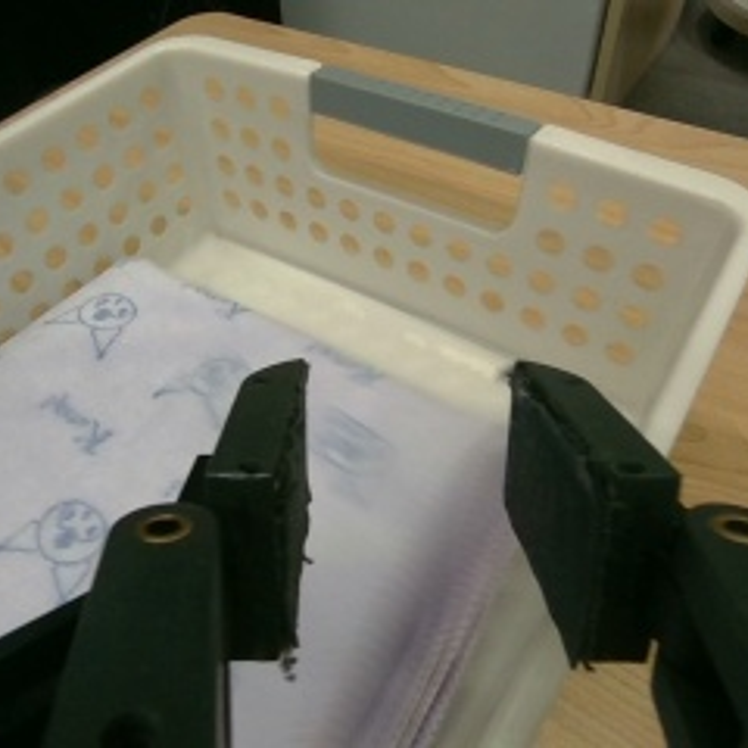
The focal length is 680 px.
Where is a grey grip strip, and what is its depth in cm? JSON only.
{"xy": [425, 116], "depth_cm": 20.2}
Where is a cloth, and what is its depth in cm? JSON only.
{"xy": [7, 453], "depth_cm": 19.2}
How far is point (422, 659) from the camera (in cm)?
17.0
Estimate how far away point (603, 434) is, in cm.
8.1
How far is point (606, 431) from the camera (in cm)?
8.2
